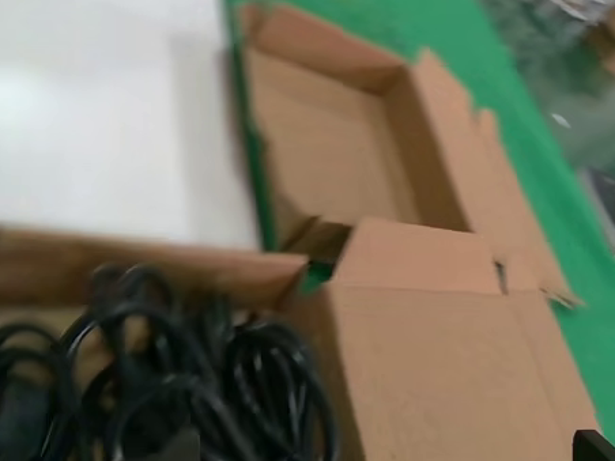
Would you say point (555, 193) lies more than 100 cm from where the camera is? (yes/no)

No

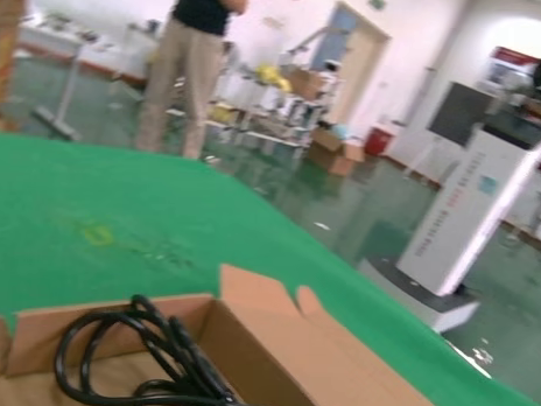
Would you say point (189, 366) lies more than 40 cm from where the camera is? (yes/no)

No

